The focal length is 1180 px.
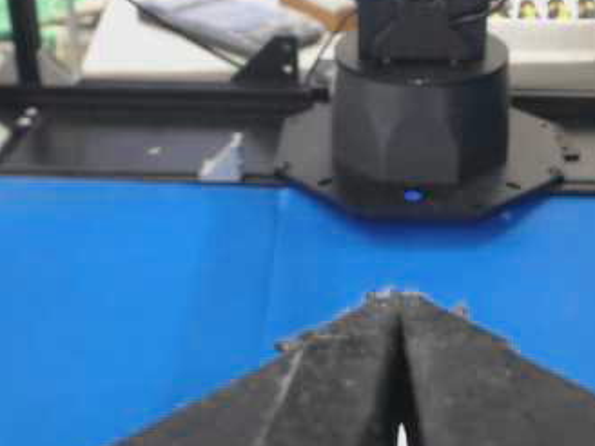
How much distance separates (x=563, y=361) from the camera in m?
0.63

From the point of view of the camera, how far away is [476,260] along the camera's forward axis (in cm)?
72.2

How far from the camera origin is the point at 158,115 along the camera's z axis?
92.2 cm

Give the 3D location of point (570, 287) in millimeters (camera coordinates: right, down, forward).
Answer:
(163, 38, 694)

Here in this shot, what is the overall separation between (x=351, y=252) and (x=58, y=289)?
0.573 ft

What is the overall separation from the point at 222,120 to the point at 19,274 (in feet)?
0.84

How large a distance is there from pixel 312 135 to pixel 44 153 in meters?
0.19

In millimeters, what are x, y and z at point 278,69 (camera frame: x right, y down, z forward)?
(-15, -126, 984)

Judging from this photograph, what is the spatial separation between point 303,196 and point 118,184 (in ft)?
0.41

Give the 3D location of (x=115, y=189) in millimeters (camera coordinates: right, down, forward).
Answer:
(-121, -22, 803)

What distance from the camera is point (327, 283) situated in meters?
0.70

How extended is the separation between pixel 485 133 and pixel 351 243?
0.12 meters

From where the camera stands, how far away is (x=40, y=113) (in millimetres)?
924

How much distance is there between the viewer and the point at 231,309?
2.208 feet

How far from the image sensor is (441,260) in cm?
72.2

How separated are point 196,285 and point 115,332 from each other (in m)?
0.06

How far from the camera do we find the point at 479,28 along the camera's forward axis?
28.39 inches

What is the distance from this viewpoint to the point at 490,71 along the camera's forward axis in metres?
0.74
